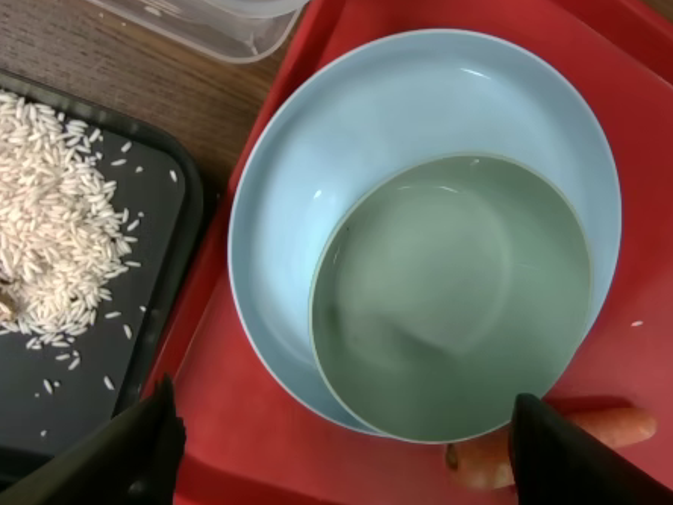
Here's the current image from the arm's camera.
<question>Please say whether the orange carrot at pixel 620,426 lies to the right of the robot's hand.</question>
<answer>Yes</answer>
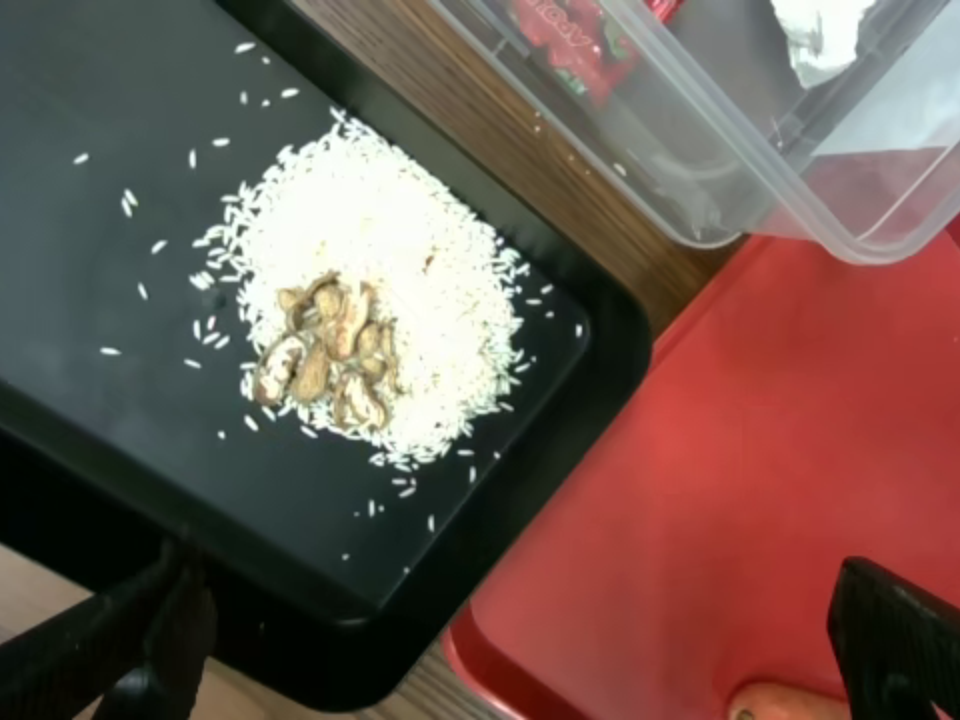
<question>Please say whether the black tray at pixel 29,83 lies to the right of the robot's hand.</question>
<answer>No</answer>
